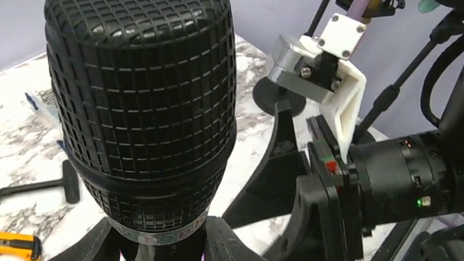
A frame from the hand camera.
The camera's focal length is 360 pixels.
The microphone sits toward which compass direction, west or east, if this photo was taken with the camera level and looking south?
east
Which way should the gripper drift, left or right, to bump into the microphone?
left
